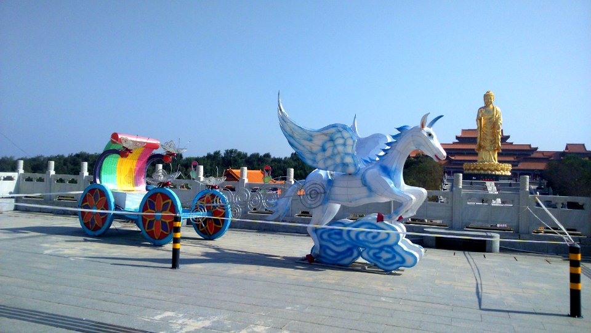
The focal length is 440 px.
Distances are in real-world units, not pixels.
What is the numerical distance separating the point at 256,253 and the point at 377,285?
10.0ft

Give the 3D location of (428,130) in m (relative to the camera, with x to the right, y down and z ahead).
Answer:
(2.12, -0.58, 7.08)

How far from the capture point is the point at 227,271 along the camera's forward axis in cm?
676

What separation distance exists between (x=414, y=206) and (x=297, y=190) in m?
2.17

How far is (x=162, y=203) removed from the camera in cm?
892

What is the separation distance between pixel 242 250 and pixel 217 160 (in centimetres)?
2762

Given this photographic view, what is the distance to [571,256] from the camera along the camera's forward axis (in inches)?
192

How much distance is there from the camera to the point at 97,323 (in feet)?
13.8

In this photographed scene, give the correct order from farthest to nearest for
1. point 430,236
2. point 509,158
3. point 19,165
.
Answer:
point 509,158, point 19,165, point 430,236

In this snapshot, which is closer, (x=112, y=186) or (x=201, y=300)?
(x=201, y=300)

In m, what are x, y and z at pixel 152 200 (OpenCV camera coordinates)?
(-2.91, 0.70, 9.05)

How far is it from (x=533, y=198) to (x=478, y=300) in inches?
226

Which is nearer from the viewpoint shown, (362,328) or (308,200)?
(362,328)

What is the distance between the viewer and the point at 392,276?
6719 mm

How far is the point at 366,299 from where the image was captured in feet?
17.6

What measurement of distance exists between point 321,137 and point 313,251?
197cm

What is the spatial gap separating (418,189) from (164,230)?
495 cm

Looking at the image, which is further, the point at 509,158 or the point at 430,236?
the point at 509,158

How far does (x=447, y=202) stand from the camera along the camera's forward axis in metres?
11.0

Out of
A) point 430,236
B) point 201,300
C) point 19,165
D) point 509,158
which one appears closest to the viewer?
point 201,300

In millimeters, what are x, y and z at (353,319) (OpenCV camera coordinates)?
(594, 1561, 4523)

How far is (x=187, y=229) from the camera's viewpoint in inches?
470

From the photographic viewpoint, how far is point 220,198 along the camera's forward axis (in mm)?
9562
